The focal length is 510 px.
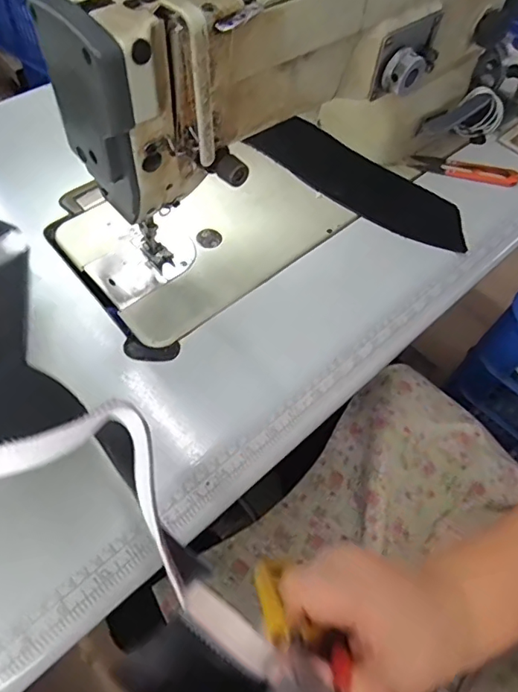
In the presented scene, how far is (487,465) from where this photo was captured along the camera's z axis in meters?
0.558

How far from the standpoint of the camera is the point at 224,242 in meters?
0.491

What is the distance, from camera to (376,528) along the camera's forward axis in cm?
50.0

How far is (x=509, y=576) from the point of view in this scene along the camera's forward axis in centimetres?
31.3

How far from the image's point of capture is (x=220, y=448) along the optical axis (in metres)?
0.395

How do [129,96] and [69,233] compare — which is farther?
[69,233]

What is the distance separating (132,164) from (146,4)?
0.096 m

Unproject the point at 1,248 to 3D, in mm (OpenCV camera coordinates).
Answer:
(-238, -91, 462)

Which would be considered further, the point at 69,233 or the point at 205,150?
the point at 69,233

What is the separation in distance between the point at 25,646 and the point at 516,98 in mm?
729

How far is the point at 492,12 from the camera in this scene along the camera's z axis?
1.547 feet

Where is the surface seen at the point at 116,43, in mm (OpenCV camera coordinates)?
(-76, -162, 258)

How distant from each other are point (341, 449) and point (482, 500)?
0.153 m

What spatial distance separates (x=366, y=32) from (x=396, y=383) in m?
0.373

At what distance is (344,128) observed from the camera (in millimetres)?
561

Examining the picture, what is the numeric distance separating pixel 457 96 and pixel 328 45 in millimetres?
283

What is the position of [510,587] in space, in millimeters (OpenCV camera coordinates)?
(146, 138, 311)

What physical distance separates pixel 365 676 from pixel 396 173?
0.470 meters

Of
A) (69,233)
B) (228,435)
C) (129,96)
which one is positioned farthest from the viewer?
(69,233)

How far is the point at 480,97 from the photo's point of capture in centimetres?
56.8

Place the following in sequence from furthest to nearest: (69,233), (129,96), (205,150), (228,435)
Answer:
1. (69,233)
2. (228,435)
3. (205,150)
4. (129,96)

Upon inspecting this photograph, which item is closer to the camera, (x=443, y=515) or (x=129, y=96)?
(x=129, y=96)

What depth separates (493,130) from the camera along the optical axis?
1.972ft
